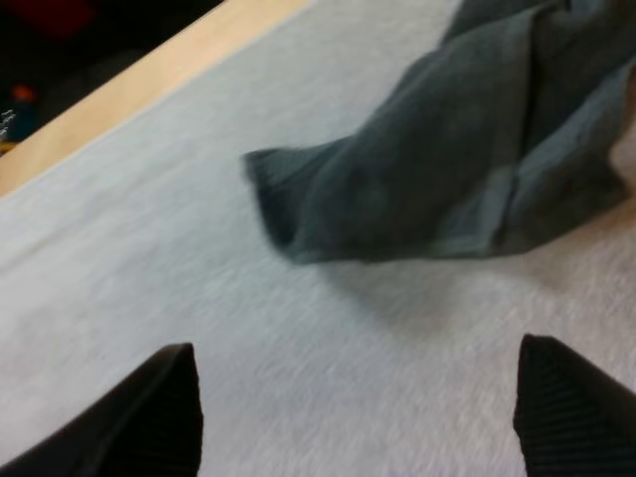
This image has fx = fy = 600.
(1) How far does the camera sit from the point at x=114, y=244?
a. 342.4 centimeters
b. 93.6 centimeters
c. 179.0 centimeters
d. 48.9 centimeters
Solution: d
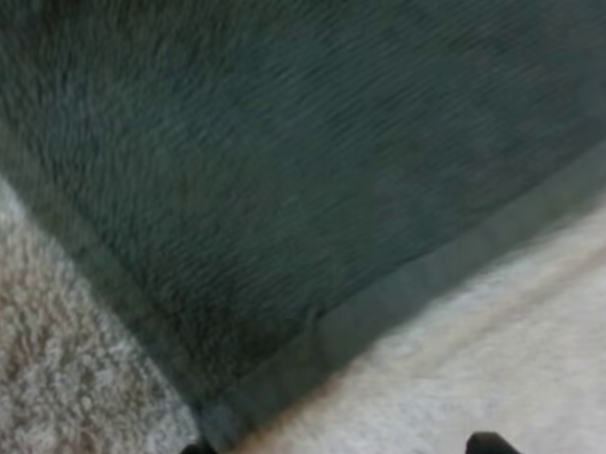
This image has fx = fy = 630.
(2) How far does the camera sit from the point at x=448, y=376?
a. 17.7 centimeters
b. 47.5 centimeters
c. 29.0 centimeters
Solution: a
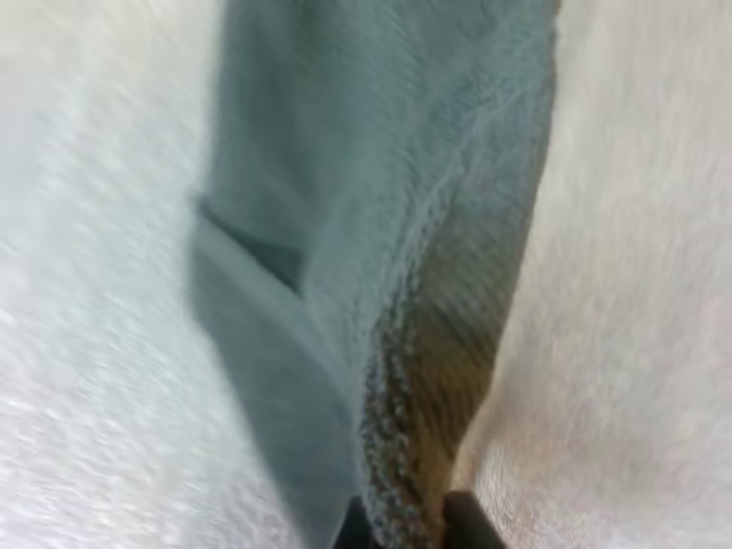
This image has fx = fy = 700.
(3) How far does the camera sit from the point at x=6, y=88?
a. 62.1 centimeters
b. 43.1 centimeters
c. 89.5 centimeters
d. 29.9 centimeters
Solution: d
